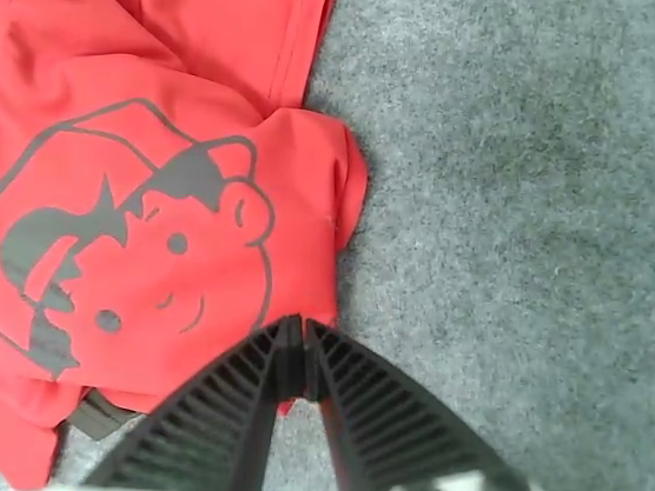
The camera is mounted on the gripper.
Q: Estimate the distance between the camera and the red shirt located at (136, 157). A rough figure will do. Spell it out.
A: twenty-two centimetres
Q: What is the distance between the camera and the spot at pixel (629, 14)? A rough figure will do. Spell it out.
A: twenty-five centimetres
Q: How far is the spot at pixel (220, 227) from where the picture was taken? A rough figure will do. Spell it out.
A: twenty-one centimetres
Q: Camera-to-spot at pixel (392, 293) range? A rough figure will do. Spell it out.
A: twenty-six centimetres
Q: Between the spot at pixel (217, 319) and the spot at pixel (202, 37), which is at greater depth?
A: the spot at pixel (202, 37)
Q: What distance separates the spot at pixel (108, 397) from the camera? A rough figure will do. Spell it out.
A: twenty-four centimetres
